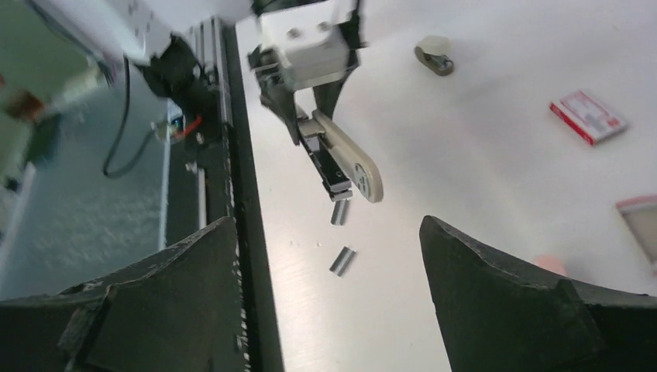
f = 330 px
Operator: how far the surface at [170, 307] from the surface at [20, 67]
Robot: 114.4 cm
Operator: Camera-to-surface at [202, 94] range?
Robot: 58.8 cm
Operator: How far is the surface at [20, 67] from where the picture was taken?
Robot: 86.2 cm
